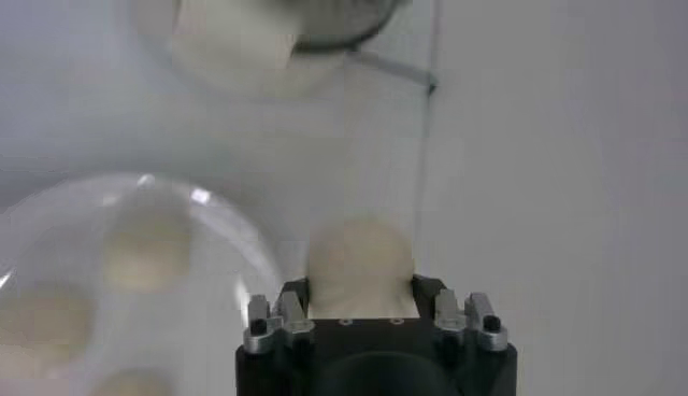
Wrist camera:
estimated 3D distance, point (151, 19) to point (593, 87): 50.3 cm
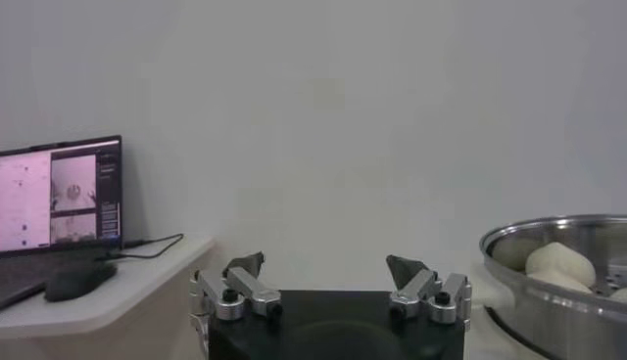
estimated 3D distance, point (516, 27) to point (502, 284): 52.4 cm
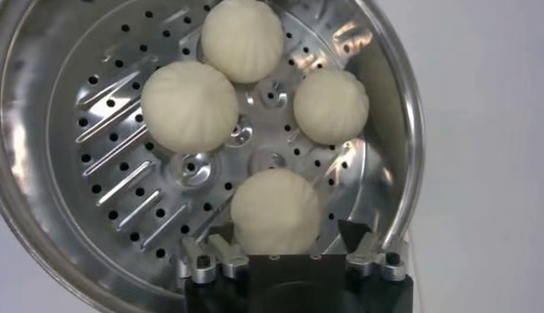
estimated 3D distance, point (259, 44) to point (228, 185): 12.1 cm
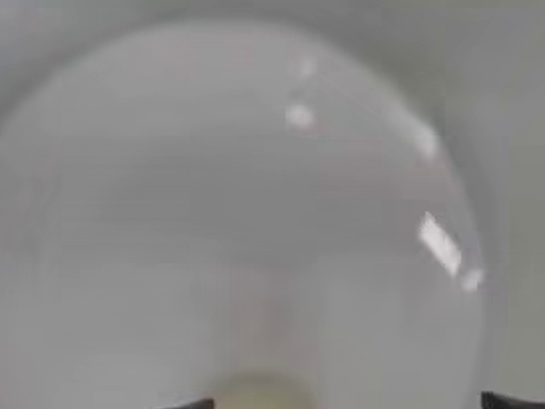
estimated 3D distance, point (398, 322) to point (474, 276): 6.4 cm
